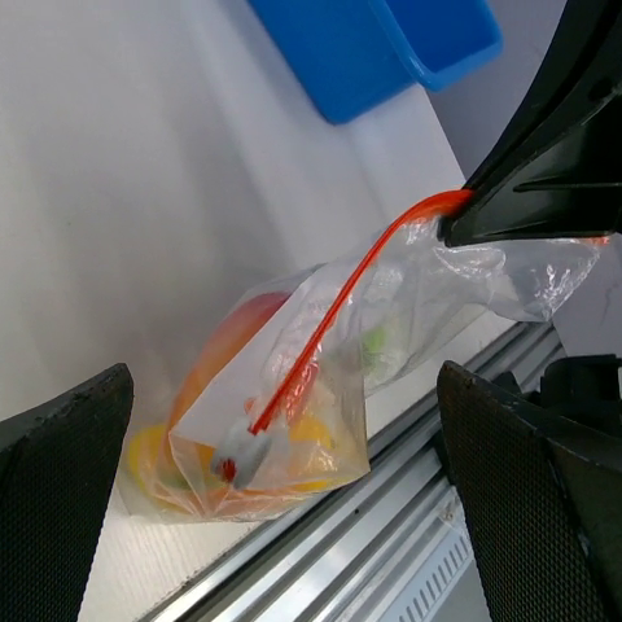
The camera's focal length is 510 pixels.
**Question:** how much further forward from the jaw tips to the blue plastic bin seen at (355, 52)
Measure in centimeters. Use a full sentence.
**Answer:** The approach depth from the fingertips to the blue plastic bin seen at (355, 52) is about 41.3 centimeters.

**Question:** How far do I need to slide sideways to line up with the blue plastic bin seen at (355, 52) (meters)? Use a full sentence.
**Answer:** The left/right gap between the gripper fingers and the blue plastic bin seen at (355, 52) measures 0.066 meters to the right.

